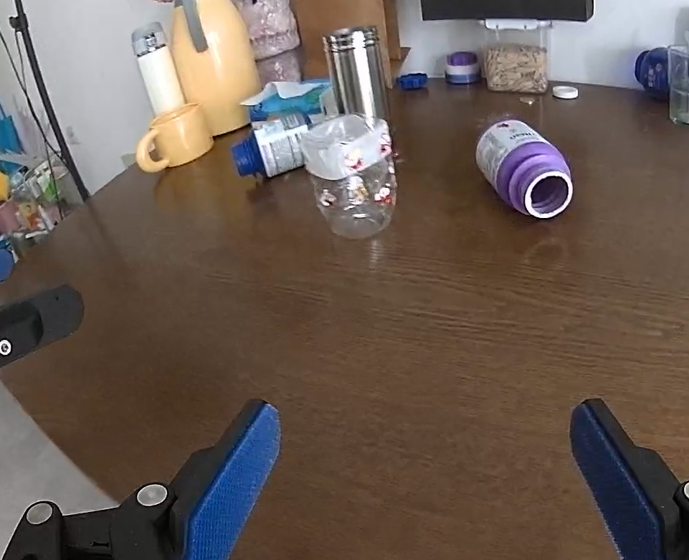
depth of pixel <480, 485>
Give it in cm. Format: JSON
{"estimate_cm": 18.5}

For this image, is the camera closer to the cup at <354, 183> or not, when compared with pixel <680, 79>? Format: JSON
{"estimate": true}

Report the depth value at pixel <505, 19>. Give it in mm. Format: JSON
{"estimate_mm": 511}

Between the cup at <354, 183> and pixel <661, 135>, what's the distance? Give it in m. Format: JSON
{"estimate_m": 0.398}

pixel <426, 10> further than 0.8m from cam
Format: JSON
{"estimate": false}

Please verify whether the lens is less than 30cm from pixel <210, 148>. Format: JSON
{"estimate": false}

